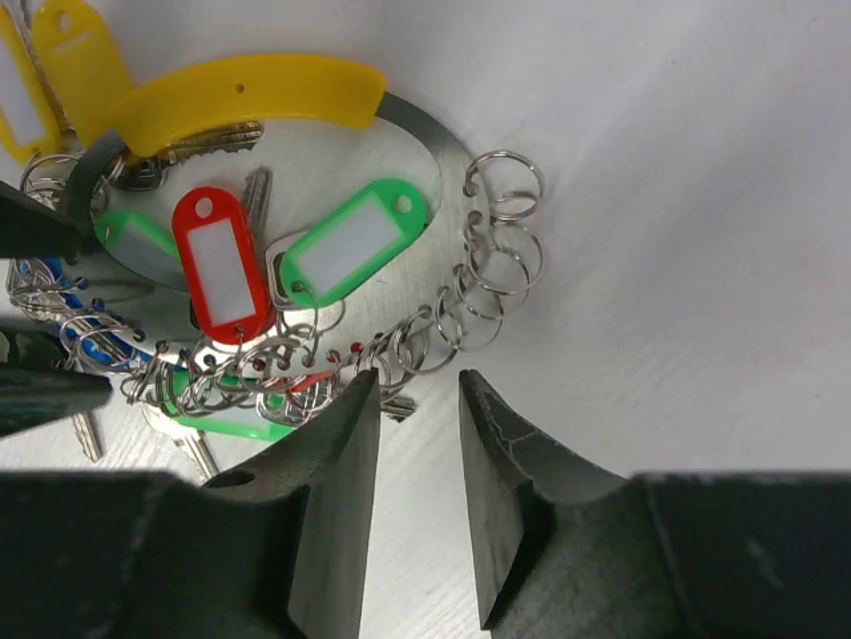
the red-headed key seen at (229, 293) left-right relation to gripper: Left.
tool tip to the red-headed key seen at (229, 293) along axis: 0.024 meters.
